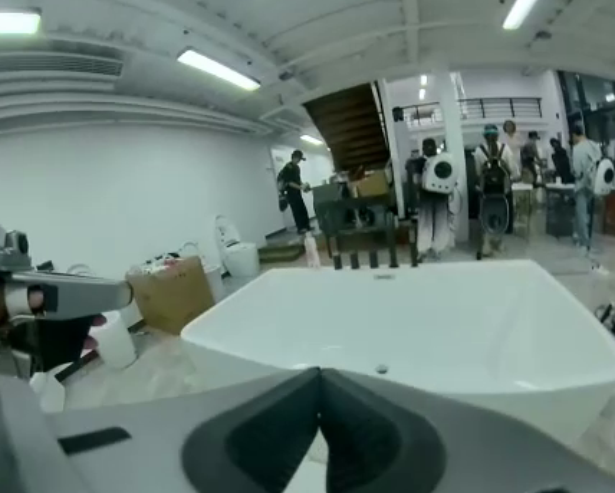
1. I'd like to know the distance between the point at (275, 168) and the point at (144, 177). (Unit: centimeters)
297
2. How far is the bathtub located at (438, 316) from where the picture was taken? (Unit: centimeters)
81
